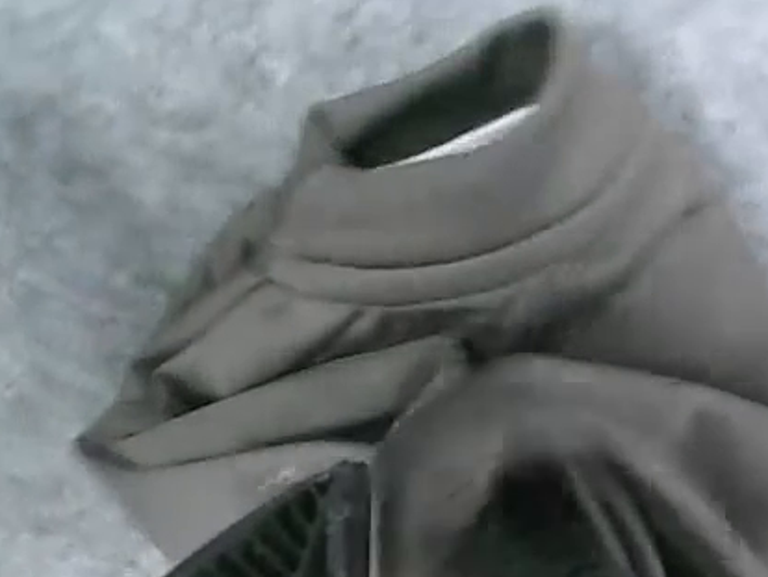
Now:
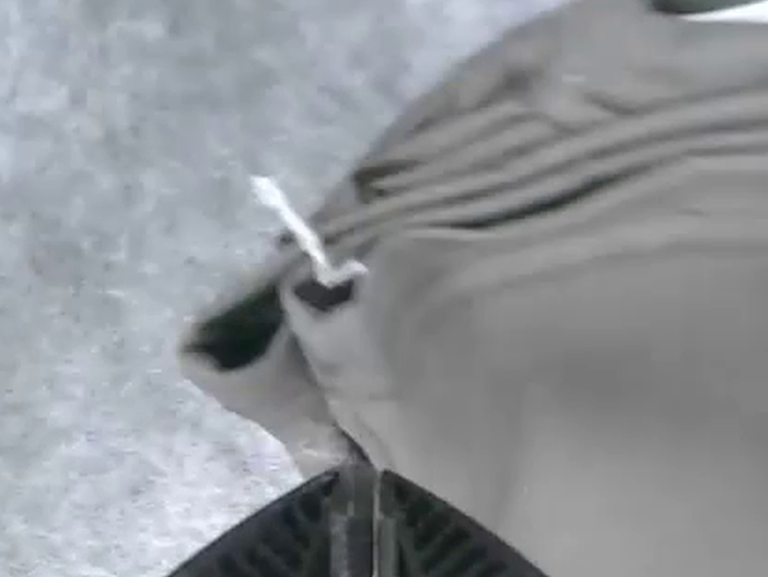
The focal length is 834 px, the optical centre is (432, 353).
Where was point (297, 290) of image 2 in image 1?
moved
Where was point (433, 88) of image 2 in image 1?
[195, 271]
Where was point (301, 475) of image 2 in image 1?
out of view
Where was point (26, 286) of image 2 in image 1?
out of view
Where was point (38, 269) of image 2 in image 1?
out of view
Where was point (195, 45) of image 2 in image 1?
out of view
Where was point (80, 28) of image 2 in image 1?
out of view
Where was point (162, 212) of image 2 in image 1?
out of view
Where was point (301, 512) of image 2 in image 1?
on the gripper
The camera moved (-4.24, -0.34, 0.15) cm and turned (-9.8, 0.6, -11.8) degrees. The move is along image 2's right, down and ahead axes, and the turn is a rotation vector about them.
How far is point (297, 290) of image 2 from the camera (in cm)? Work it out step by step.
Match in image 1: it moved, so can't triangulate
Depth by eye ≈ 17.9 cm
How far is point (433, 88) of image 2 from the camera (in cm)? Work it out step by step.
Match in image 1: (195, 271)
Lens distortion: small
With the camera's turn undone = (195, 271) rotated by (9.8, -0.6, 11.8) degrees = (214, 73)
Shift in x = 214 - 433 = -219 px
Pixels from centre = 214 - 432 = -218 px
Depth = (focal length * move right - pixels from centre * move ahead) / shift = (834 * (-4.24) - (-218) * 0.15) / (-219) = (-3536.16 - (-32.7)) / (-219) = -3503.46 / (-219) = 16.0 cm
